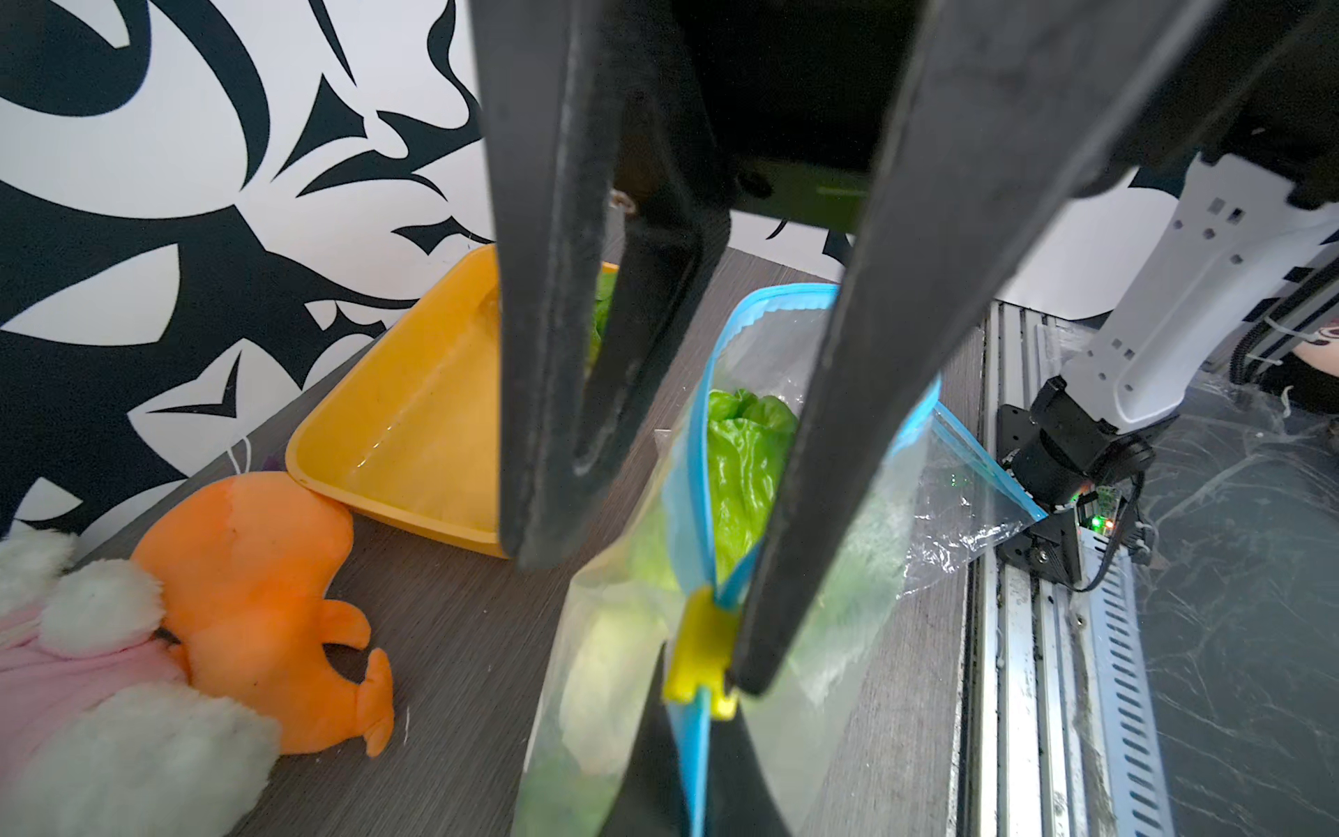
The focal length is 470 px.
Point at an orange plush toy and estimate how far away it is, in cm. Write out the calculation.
Location: (244, 553)
Opposite edges: (226, 478), (297, 752)
Span in pixels = sqrt((297 - 226)**2 + (752 - 478)**2) = 283 px
True span ~ 18.1 cm
Distance from the camera = focal length * true span / span in pixels = 470 * 18.1 / 283 = 30.1 cm
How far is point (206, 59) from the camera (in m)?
0.382
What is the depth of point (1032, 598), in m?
0.424
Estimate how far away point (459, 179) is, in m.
0.645
